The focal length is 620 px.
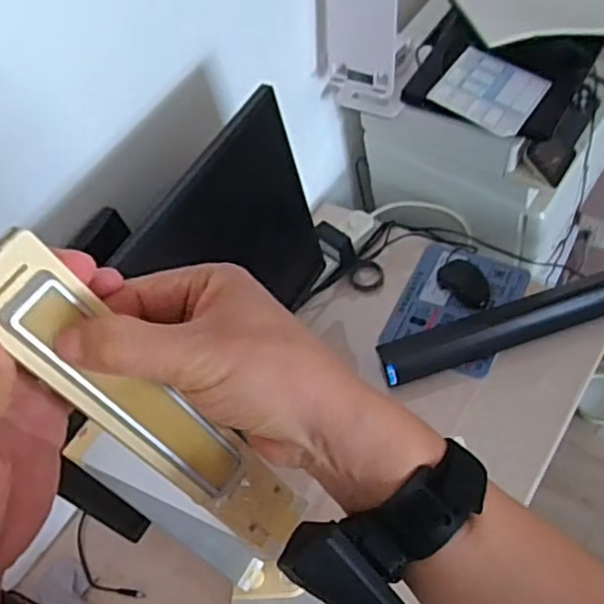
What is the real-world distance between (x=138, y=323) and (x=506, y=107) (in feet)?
3.011

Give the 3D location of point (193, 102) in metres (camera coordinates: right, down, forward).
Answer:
(-0.130, -0.249, 0.954)

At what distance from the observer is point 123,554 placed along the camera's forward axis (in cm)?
94.5

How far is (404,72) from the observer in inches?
44.66

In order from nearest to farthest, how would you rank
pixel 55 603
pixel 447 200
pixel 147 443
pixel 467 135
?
1. pixel 147 443
2. pixel 55 603
3. pixel 467 135
4. pixel 447 200

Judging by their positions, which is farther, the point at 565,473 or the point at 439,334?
the point at 565,473

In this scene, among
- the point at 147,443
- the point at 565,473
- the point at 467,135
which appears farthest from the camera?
the point at 565,473

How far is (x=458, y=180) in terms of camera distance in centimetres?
118.1

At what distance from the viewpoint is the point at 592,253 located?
5.468 ft

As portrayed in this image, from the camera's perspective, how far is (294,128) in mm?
1192

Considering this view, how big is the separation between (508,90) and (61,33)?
2.135 ft

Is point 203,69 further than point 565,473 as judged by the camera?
No

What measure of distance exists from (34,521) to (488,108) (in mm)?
932

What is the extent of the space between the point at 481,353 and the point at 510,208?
11.52 inches

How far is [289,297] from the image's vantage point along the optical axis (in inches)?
40.47

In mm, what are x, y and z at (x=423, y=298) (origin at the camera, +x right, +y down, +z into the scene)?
(222, 0, 1114)

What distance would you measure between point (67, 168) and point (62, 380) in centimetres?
55.6

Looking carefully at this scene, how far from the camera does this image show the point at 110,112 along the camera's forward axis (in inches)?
33.11

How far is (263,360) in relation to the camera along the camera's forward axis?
11.01 inches

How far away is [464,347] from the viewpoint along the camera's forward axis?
100.1 centimetres

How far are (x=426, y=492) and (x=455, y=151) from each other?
37.06 inches

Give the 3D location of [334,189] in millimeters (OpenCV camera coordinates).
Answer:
(78, -206, 1327)
